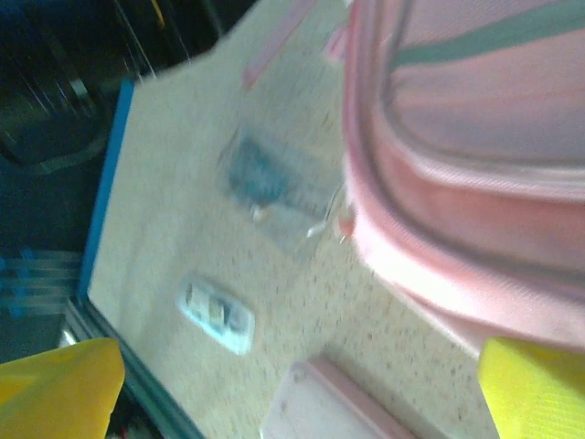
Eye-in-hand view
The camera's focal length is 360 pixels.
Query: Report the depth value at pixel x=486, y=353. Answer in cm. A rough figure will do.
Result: Approximately 9 centimeters.
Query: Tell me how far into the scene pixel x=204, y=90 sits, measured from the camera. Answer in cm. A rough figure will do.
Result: Close to 47 centimeters.
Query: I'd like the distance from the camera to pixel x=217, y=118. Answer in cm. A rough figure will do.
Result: I'd say 44 centimeters.
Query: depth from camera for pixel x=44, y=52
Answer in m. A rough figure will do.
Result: About 0.19 meters from the camera.
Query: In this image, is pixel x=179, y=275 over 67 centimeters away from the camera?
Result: No.
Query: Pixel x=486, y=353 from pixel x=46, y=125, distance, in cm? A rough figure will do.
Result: Looks like 25 centimeters.
